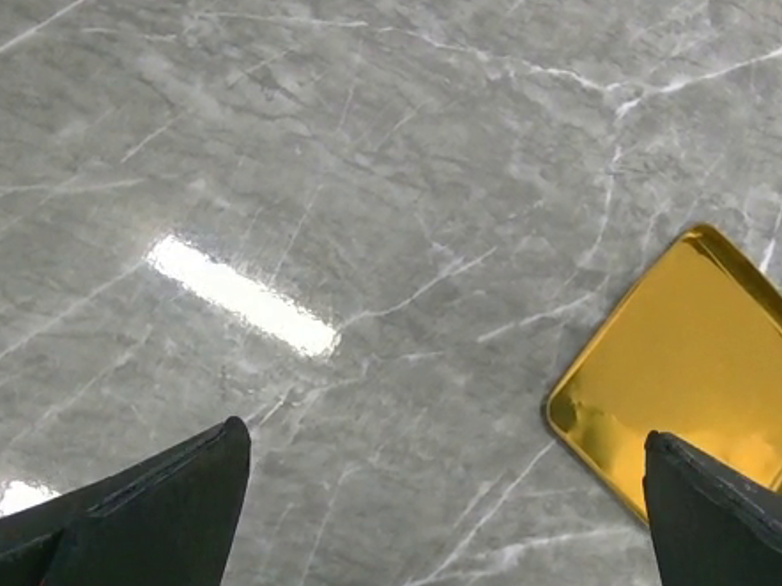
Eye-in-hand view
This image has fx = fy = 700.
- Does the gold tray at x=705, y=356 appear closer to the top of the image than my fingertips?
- yes
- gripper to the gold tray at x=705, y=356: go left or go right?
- right
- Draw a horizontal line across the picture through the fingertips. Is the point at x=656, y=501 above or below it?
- below
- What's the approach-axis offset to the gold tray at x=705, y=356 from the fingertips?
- 215 mm
